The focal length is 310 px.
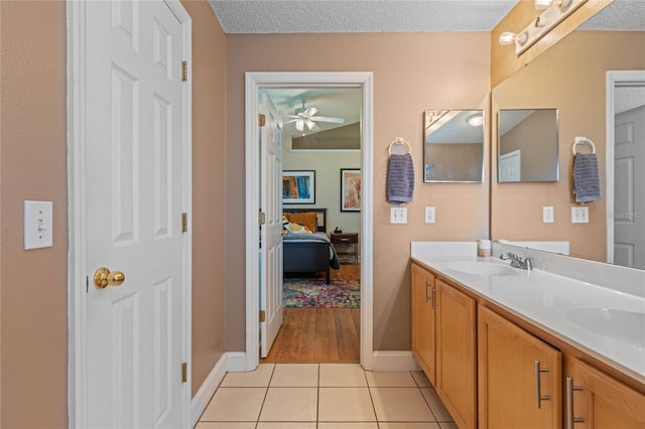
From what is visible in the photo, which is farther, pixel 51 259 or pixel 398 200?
pixel 398 200

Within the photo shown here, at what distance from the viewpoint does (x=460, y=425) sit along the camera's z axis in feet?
4.71

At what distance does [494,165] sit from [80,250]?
2389mm

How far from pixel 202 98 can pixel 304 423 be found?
6.34 ft

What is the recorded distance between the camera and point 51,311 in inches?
32.5

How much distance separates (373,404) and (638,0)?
2.27 metres

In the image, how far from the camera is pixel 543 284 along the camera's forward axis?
1.40 m

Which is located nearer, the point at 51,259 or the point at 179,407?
the point at 51,259

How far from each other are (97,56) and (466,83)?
2211 millimetres

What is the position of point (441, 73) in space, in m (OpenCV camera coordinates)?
(0.87, -1.03, 2.24)

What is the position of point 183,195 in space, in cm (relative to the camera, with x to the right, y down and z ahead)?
(-71, -10, 158)

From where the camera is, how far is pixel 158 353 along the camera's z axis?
1325 mm

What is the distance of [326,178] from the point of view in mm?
6938

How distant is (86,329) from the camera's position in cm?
92

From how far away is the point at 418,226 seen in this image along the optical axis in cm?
225

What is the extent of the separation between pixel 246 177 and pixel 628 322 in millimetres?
2085

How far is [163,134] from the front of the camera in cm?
138

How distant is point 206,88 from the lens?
1883 millimetres

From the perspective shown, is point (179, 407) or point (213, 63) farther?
point (213, 63)

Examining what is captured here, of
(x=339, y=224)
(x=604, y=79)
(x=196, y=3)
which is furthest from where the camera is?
(x=339, y=224)

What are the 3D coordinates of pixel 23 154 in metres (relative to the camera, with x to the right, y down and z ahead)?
(-0.72, -0.14, 0.74)

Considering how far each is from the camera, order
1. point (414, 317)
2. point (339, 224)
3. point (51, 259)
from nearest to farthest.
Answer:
point (51, 259) < point (414, 317) < point (339, 224)

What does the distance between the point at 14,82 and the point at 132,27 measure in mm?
561
